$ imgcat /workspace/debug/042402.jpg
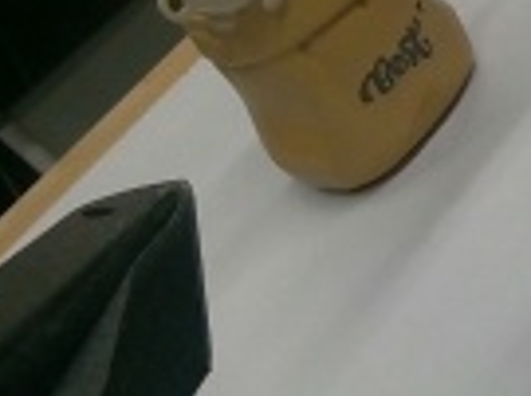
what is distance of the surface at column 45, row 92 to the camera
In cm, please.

174.6

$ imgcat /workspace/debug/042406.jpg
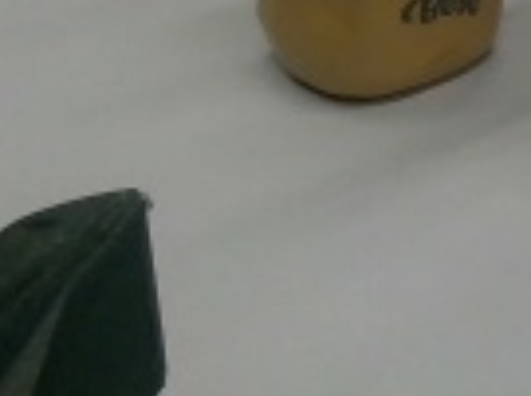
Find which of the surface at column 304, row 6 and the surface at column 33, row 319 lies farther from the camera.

surface at column 304, row 6

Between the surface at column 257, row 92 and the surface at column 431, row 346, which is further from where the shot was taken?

surface at column 257, row 92

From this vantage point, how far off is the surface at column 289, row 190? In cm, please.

25.1

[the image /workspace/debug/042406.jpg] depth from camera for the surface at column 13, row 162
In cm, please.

27.4

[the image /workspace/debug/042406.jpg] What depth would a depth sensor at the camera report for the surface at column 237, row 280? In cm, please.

22.3

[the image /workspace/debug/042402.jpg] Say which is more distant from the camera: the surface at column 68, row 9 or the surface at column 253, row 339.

surface at column 68, row 9

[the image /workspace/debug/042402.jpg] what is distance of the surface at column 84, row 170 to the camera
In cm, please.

51.2

